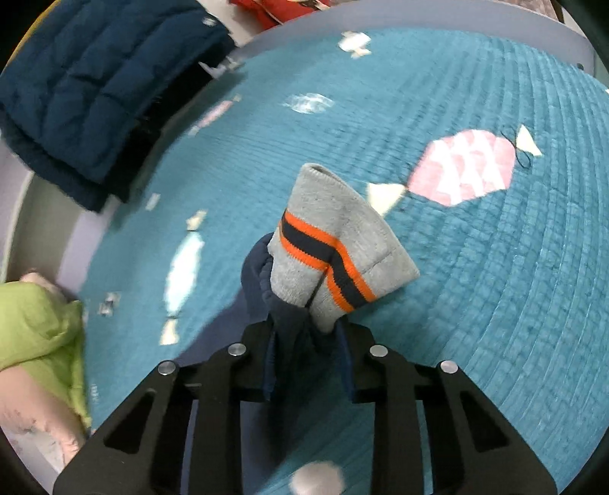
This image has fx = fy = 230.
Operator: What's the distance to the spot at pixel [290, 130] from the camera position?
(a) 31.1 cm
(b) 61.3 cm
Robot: a
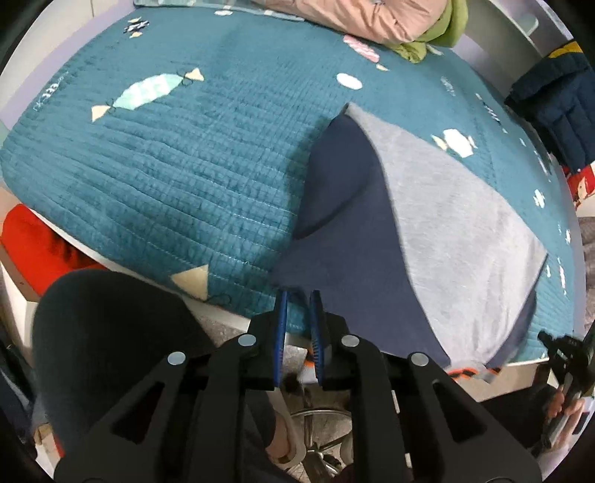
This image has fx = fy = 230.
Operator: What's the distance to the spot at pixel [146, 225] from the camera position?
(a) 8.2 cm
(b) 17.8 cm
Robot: b
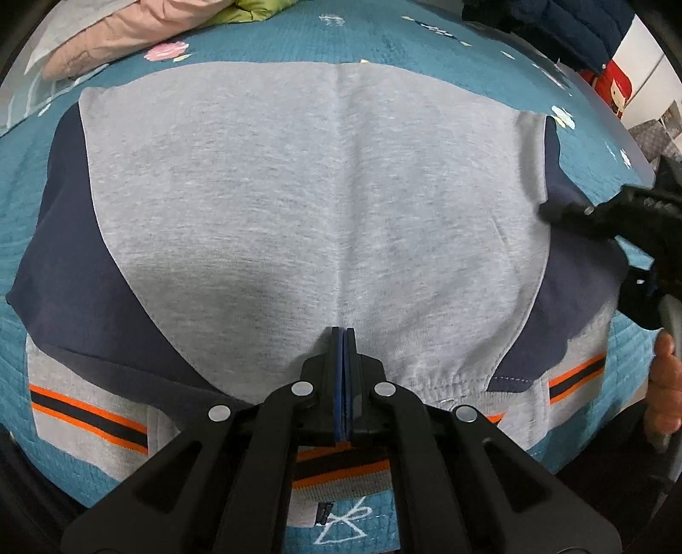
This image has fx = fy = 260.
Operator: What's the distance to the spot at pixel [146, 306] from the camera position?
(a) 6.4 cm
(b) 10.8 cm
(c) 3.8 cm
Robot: b
